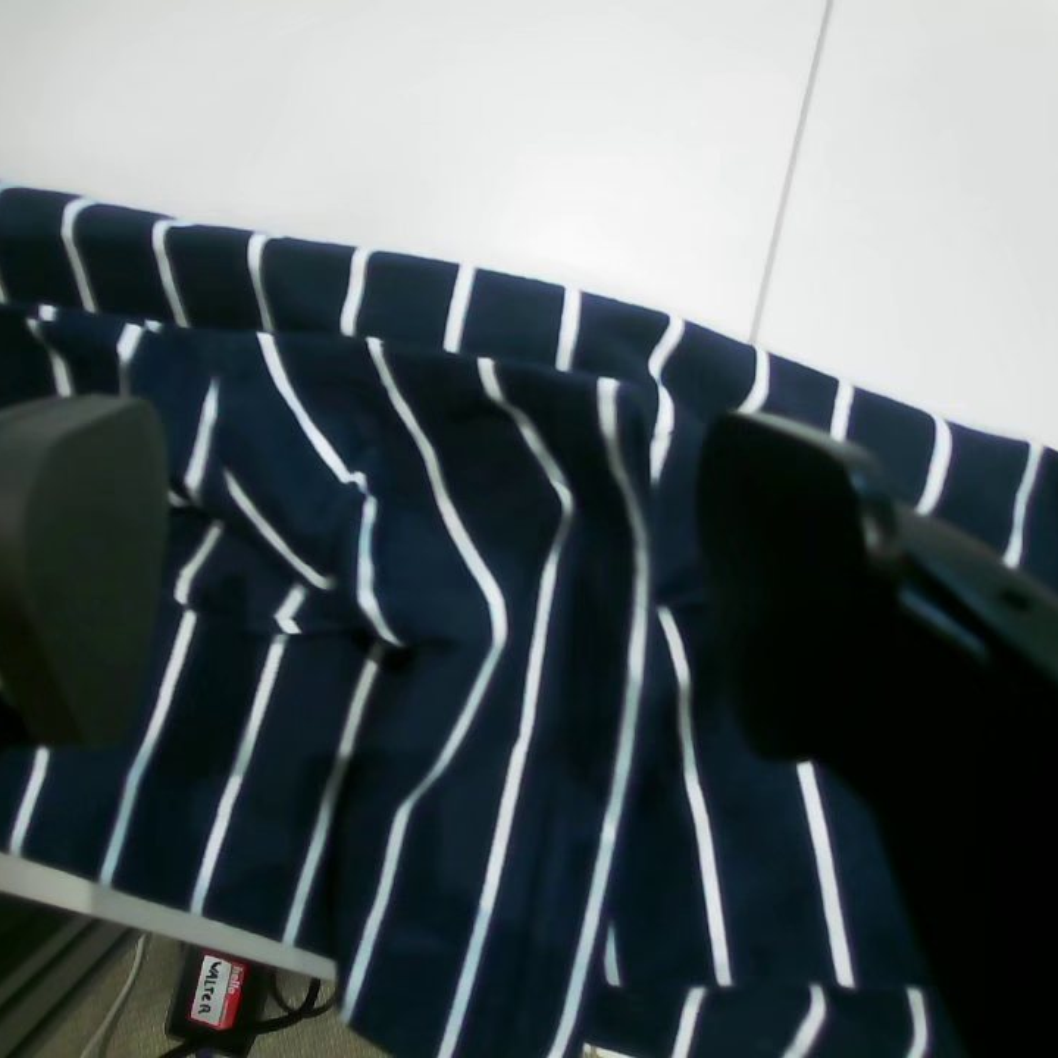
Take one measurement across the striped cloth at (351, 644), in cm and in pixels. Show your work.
Physical size ≈ 19.3 cm
Endpoints: (285, 941), (437, 261)
Apparent size = sqrt((437 - 285)^2 + (941 - 261)^2) = 697 px
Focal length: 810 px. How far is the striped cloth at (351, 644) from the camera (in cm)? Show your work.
Depth = focal length * physical size / apparent size = 810 * 19.3 / 697 = 22.4 cm
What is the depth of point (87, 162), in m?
0.237
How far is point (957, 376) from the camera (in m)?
0.224
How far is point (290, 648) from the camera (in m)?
0.226
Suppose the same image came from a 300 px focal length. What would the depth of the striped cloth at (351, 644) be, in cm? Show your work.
Depth = focal length * physical size / apparent size = 300 * 19.3 / 697 = 8.3 cm
